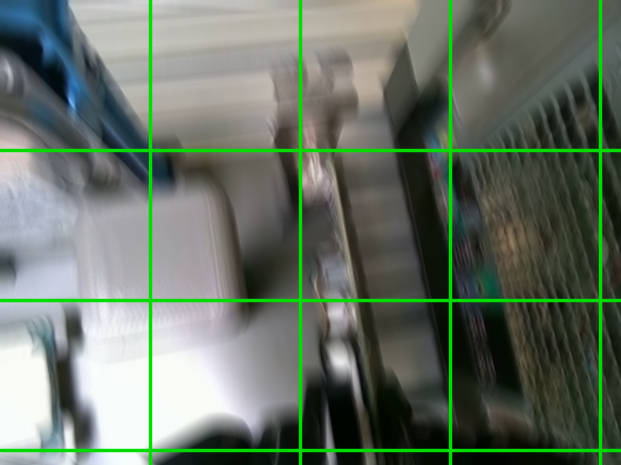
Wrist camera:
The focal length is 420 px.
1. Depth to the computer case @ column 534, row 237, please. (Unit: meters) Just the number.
0.143
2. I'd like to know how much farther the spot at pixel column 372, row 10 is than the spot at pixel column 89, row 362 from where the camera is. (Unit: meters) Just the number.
0.058
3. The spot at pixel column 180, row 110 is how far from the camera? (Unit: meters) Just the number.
0.238
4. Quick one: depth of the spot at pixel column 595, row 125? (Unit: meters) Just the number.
0.109
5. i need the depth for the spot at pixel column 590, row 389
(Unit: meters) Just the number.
0.127
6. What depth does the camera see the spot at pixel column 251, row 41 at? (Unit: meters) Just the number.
0.249
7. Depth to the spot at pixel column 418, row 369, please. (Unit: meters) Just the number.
0.215
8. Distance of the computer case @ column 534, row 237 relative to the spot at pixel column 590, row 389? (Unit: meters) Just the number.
0.050
